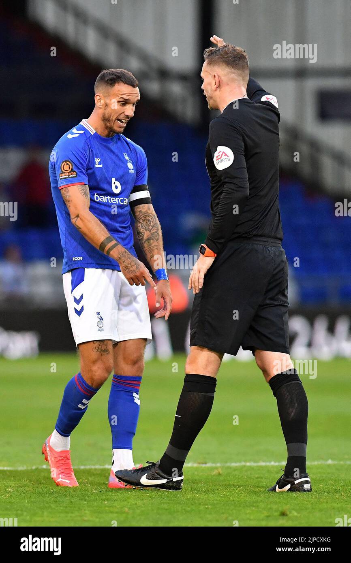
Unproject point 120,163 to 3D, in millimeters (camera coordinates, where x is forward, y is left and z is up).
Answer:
(5305, 328, 706)

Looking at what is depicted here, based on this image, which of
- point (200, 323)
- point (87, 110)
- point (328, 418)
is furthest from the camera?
point (87, 110)

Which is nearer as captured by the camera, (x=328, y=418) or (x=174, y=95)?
(x=328, y=418)

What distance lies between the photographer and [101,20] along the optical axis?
24719 millimetres

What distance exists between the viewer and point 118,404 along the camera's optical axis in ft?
17.0

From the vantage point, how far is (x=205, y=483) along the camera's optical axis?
509 centimetres

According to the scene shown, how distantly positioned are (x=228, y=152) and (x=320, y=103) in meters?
19.9

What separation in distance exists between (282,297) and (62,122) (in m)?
17.8

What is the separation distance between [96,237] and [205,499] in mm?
1540

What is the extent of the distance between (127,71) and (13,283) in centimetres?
1084

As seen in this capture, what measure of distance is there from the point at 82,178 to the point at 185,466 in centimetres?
213

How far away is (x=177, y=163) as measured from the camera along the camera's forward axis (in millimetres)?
22484

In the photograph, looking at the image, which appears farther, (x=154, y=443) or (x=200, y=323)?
(x=154, y=443)

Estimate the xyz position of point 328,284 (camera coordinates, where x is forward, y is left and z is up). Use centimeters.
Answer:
(1714, -296, -7)

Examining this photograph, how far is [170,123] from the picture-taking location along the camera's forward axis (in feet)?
77.4

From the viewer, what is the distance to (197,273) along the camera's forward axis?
4648 mm

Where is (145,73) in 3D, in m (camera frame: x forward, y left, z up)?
(23.27, 0.78, 5.47)

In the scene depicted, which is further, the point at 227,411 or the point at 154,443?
the point at 227,411

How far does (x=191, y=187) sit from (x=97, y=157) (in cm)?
1671

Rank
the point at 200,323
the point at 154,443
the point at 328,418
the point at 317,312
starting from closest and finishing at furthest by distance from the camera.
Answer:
the point at 200,323, the point at 154,443, the point at 328,418, the point at 317,312

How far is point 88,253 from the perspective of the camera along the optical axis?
17.0ft

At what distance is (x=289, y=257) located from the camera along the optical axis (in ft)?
65.4

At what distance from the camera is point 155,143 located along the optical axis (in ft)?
74.3
